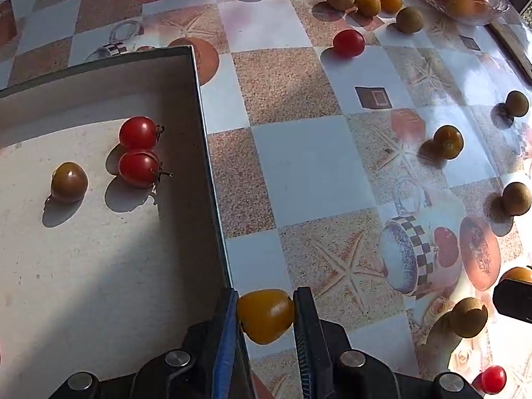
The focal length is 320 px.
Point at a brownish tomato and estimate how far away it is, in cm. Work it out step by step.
Pixel: (264, 310)
Opposite edges: (257, 290), (277, 338)
Size in pixels = sqrt((277 - 257)**2 + (338 - 290)**2) = 52 px
Physical size ~ 1.9 cm
Depth = focal length * physical size / size in pixels = 320 * 1.9 / 52 = 11.7 cm
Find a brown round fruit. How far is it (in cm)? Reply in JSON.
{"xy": [69, 183], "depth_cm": 15.3}
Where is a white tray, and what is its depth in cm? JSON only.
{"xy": [101, 285], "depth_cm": 15.5}
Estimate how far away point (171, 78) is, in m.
0.19
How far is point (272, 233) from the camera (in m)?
0.18
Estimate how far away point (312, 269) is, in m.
0.17
